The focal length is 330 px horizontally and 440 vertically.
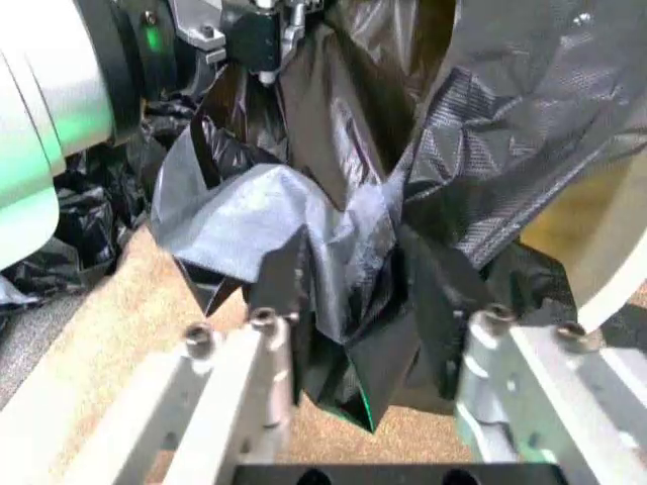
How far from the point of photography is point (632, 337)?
0.409 m

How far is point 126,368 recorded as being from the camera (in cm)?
54.3

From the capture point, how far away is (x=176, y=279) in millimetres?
584

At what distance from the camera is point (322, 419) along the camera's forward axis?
441mm

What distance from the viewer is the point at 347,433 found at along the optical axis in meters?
0.430
